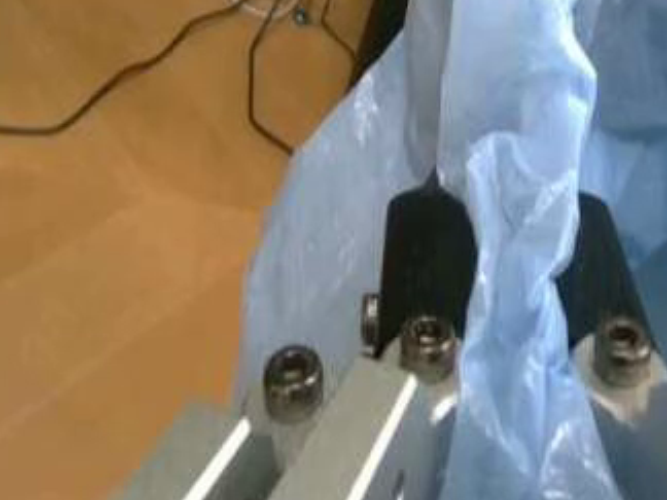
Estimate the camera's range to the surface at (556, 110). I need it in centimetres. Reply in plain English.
In camera coordinates, the surface at (556, 110) has a depth of 7.9 centimetres.

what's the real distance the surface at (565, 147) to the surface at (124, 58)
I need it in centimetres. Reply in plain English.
The distance of the surface at (565, 147) from the surface at (124, 58) is about 110.8 centimetres.

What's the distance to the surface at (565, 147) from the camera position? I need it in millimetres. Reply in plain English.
In camera coordinates, the surface at (565, 147) has a depth of 81 millimetres.

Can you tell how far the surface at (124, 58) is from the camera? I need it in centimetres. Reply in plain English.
In camera coordinates, the surface at (124, 58) has a depth of 110.7 centimetres.

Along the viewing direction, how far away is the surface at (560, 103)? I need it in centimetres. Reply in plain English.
From where the picture was taken, the surface at (560, 103) is about 7.9 centimetres away.

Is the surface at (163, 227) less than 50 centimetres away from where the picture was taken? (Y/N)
N

